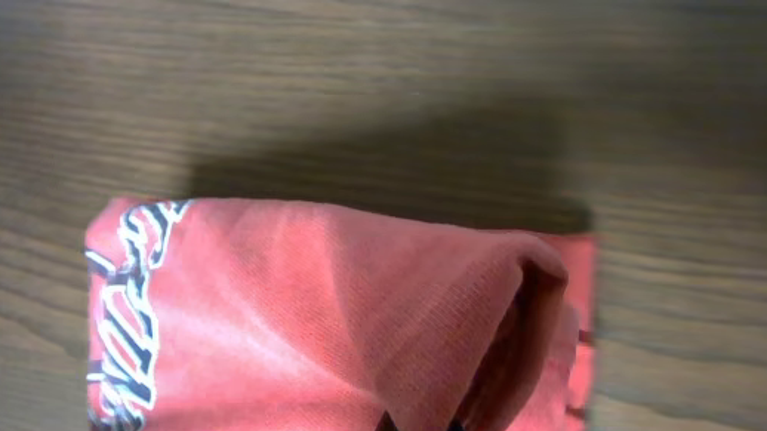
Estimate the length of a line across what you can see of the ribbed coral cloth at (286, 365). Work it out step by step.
True size ≈ 20.9 cm
Edge pixels: (89, 365), (590, 365)
Apparent size = 590 - 89 = 501 px
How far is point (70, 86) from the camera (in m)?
0.265
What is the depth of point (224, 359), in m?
0.144
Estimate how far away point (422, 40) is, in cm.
23.0
